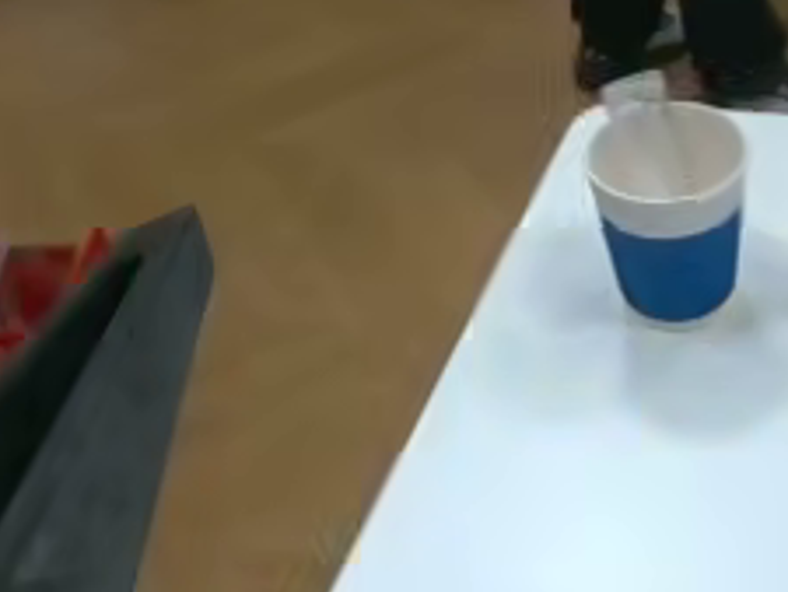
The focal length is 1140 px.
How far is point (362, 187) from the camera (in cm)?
186.7
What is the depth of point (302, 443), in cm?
147.8
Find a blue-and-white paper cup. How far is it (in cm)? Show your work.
Location: (667, 159)
Endpoints: (667, 103), (667, 320)
Apparent span = 320 - 103 = 217 px
Physical span ≈ 10.5 cm
Distance from the camera = focal length * physical span / apparent span = 1140 * 10.5 / 217 = 55.2 cm
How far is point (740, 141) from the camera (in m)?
0.519
